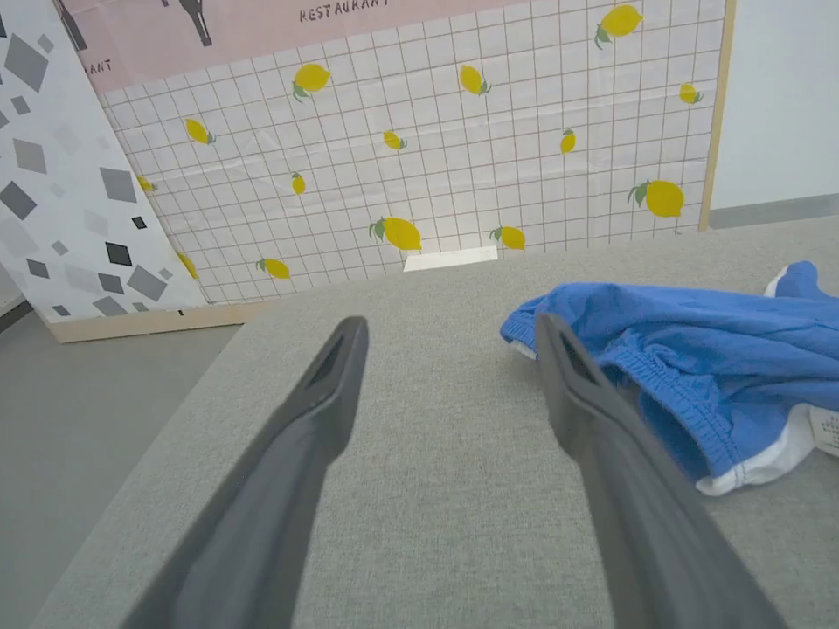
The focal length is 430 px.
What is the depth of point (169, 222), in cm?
102.4
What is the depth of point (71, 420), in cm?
97.8
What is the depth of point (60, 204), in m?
1.011
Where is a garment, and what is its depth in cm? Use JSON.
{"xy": [736, 359], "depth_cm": 21.9}
